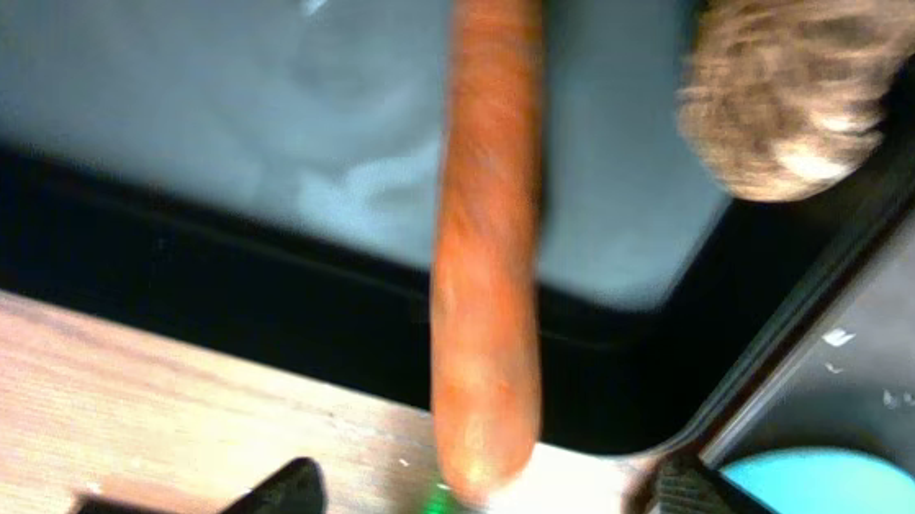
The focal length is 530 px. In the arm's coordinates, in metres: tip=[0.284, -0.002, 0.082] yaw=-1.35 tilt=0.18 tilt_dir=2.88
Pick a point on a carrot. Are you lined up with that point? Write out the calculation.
Carrot: pixel (483, 272)
Where the gripper would land: (502, 359)
Offset right in the image ≈ -0.005 m
Offset up in the image ≈ 0.018 m
Image right, in the arm's axes = (cos(yaw), sin(yaw)) = (cos(-1.35), sin(-1.35)) = (0.219, -0.976)
Image up, in the arm's axes = (-sin(yaw), cos(yaw)) = (0.976, 0.219)
Move = offset right · image right + offset up · image up = -0.005 · (0.219, -0.976) + 0.018 · (0.976, 0.219) = (0.016, 0.009) m
New position = tip + move = (0.284, -0.002) + (0.016, 0.009) = (0.300, 0.007) m
Distance to move = √(0.016² + 0.009²) = 0.018 m
Lined up (within 0.02 m)? 0.018 < 0.02, so yes
